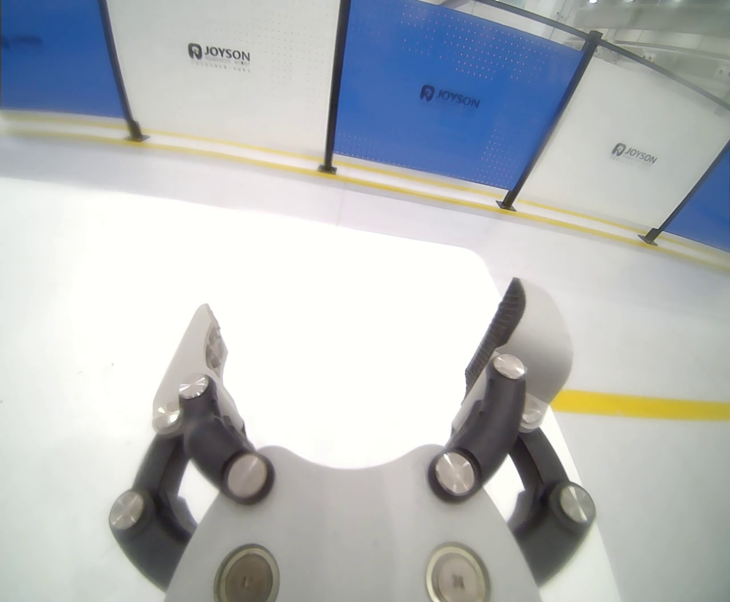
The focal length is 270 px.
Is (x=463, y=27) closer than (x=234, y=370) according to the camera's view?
No

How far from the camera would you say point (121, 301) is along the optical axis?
260 millimetres

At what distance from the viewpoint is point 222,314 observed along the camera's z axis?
0.270 metres

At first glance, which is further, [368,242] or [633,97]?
[633,97]

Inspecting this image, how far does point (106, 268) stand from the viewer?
0.936 feet

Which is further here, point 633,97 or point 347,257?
point 633,97

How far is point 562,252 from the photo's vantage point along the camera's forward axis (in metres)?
1.857

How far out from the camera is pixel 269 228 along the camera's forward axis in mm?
385

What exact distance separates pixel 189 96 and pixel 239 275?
2175mm

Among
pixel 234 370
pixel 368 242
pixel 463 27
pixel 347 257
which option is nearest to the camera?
pixel 234 370

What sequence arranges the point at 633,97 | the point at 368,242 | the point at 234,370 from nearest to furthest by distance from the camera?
the point at 234,370
the point at 368,242
the point at 633,97

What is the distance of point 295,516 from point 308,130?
2202 mm

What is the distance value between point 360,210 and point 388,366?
1568 mm

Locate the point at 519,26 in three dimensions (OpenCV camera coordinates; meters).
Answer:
(0.918, -1.533, 1.489)

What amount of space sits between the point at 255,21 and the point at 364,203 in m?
1.199

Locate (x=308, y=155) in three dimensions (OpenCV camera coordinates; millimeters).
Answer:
(-391, -981, 2014)

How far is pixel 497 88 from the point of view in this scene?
5.473ft

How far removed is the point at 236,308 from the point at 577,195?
2.719m

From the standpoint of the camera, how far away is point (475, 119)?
5.908ft

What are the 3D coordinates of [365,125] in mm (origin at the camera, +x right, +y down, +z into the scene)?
(23, -1135, 1884)

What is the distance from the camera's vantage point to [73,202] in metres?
0.356

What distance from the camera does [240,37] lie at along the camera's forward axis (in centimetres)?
153.4

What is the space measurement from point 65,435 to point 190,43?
226.1 centimetres
